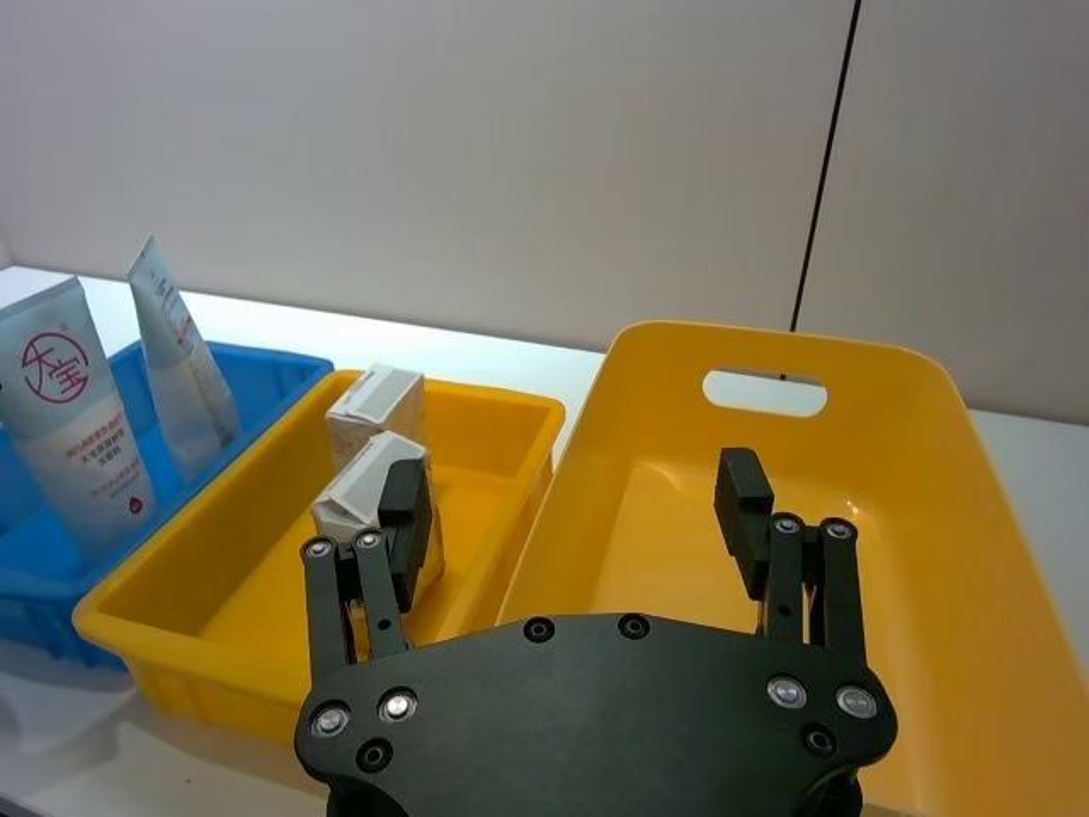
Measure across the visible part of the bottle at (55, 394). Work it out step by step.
Physical span ≈ 14.5 cm
Endpoints: (22, 300), (108, 541)
Span in pixels = √((108 − 22)² + (541 − 300)²) = 256 px
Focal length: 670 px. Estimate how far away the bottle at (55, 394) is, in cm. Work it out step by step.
Depth = focal length × physical span ÷ span in pixels = 670 × 14.5 ÷ 256 = 37.9 cm
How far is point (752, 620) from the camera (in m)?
0.391
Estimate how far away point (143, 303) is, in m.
0.384
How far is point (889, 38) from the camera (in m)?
0.450
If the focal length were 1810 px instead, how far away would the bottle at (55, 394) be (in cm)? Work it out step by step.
Depth = focal length × physical span ÷ span in pixels = 1810 × 14.5 ÷ 256 = 102.5 cm
